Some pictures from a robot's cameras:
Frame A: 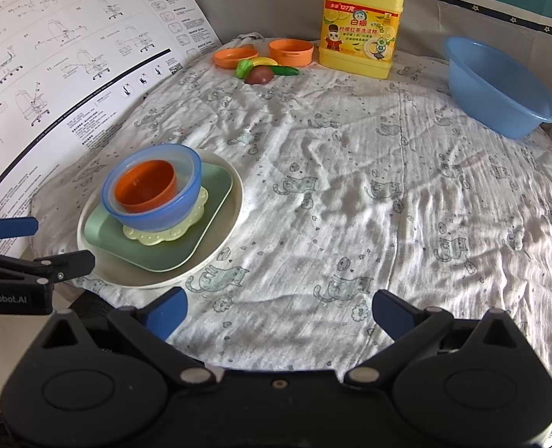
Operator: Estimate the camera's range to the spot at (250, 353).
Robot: 0.200 metres.
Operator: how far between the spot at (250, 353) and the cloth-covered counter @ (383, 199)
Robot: 0.210 metres.
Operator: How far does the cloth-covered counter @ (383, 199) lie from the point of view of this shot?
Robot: 0.299 metres.
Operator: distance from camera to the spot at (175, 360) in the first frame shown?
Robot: 0.061 metres.
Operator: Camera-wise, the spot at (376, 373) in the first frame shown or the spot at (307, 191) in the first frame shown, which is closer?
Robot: The spot at (376, 373) in the first frame shown.
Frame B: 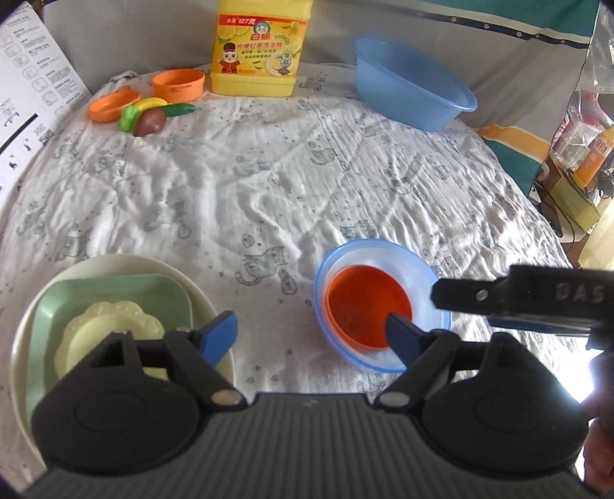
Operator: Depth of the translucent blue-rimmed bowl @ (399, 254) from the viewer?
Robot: 0.199 metres.
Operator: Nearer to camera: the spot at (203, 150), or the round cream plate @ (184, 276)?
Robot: The round cream plate @ (184, 276).
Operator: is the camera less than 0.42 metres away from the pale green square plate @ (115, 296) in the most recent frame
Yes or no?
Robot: Yes.
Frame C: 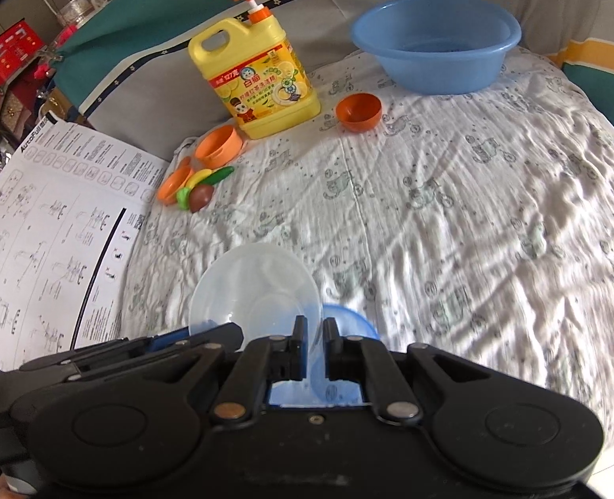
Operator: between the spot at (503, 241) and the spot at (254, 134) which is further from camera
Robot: The spot at (254, 134).
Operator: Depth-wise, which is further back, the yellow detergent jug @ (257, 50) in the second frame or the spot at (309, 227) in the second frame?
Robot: The yellow detergent jug @ (257, 50) in the second frame.
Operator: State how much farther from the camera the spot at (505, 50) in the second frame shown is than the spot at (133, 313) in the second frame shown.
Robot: 0.282 metres.
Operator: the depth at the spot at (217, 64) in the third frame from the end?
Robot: 0.512 metres.
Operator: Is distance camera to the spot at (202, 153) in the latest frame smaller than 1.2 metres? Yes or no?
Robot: Yes.
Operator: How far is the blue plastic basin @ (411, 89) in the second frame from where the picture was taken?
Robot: 0.381 metres.
